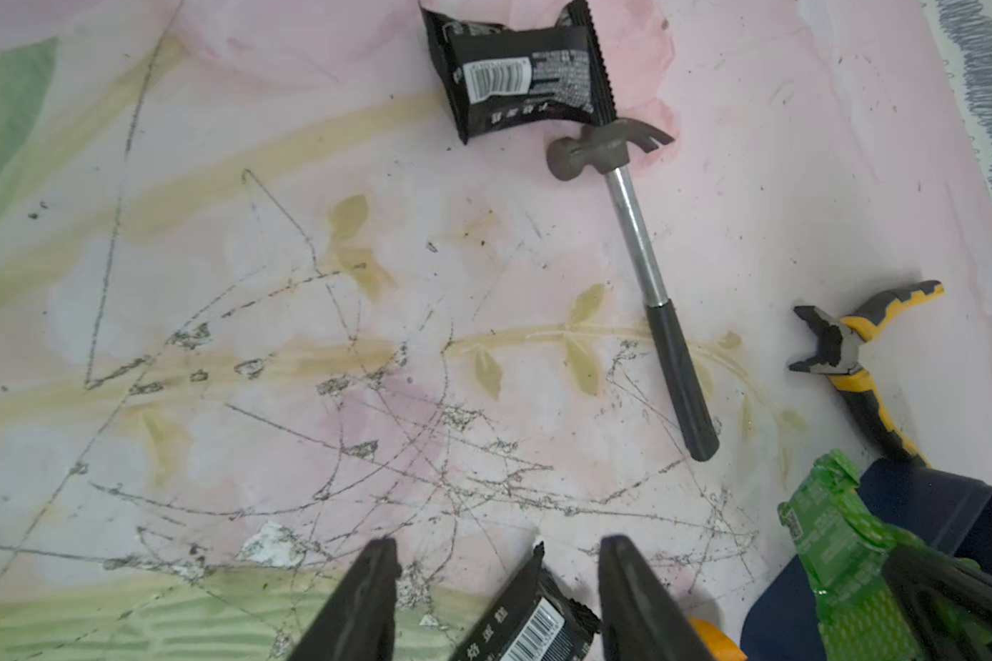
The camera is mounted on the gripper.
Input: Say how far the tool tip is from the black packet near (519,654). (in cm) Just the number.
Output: 11.9
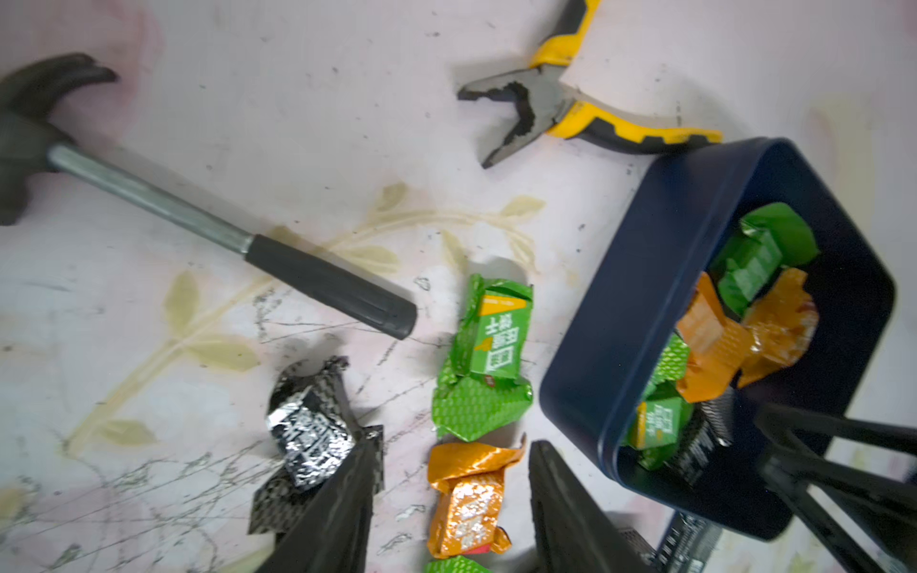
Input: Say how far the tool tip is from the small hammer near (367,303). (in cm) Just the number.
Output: 8.2
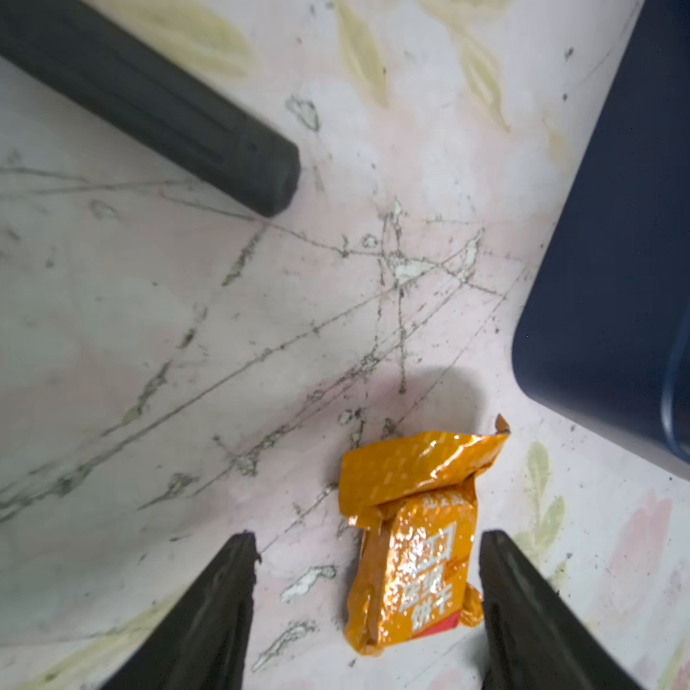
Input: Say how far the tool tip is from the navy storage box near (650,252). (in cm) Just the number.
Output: 11.4
